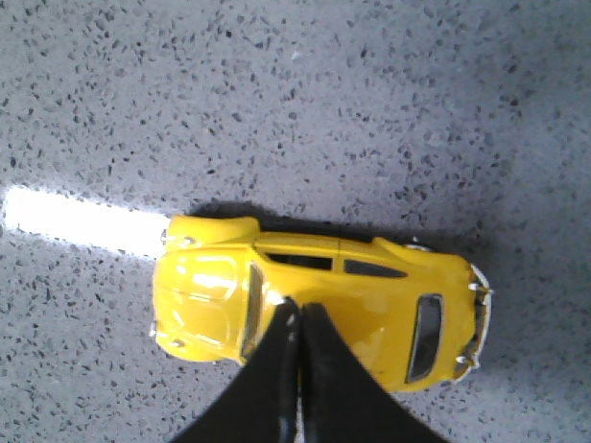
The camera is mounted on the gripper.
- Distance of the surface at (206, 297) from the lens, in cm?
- 14.4 centimetres
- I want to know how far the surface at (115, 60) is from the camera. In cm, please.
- 16.3 centimetres
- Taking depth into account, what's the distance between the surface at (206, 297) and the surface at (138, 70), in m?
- 0.082 metres
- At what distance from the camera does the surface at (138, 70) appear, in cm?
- 16.3 centimetres
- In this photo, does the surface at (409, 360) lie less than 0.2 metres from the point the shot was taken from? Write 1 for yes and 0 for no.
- 1
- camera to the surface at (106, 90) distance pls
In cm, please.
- 16.5 centimetres
